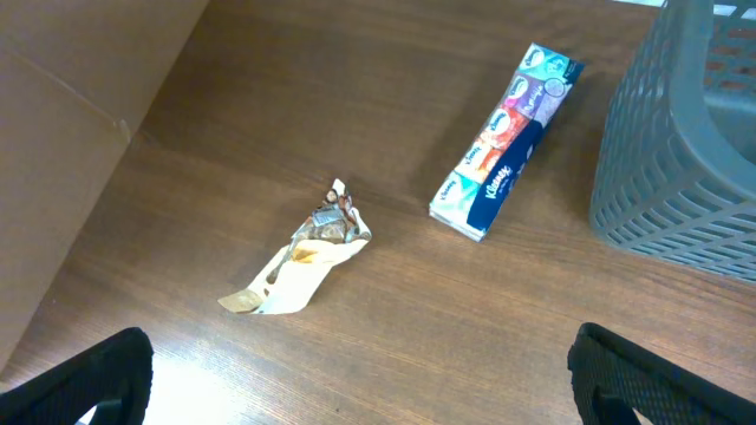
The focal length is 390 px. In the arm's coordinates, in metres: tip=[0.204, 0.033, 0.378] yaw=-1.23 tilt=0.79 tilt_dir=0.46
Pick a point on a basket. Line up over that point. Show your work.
Basket: pixel (673, 200)
Going straight down, the gripper lands at: (416, 345)
Offset right in the image ~ 0.195 m
Offset up in the image ~ 0.100 m
Image right, in the arm's axes = (cos(yaw), sin(yaw)) = (cos(-1.23), sin(-1.23)) = (0.334, -0.942)
Image up, in the arm's axes = (-sin(yaw), cos(yaw)) = (0.942, 0.334)
Move = offset right * image right + offset up * image up = 0.195 * (0.334, -0.942) + 0.100 * (0.942, 0.334) = (0.159, -0.150) m
Goal = tip + move = (0.204, 0.033) + (0.159, -0.150) = (0.363, -0.117) m
Distance to move = sqrt(0.159**2 + (-0.150)**2) = 0.219 m
Lined up already (within 0.02 m)? 0.219 >= 0.02, so no
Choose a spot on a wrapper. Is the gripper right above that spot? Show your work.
Wrapper: pixel (332, 236)
Going straight down, the gripper lands at: (416, 345)
Offset right in the image ~ -0.094 m
Offset up in the image ~ 0.119 m
Image right, in the arm's axes = (cos(yaw), sin(yaw)) = (cos(-1.23), sin(-1.23)) = (0.334, -0.942)
Image up, in the arm's axes = (-sin(yaw), cos(yaw)) = (0.942, 0.334)
Move = offset right * image right + offset up * image up = -0.094 * (0.334, -0.942) + 0.119 * (0.942, 0.334) = (0.081, 0.128) m
Goal = tip + move = (0.204, 0.033) + (0.081, 0.128) = (0.285, 0.161) m
Distance to move = sqrt(0.081**2 + 0.128**2) = 0.151 m
Lined up (within 0.02 m)? 0.151 >= 0.02, so no
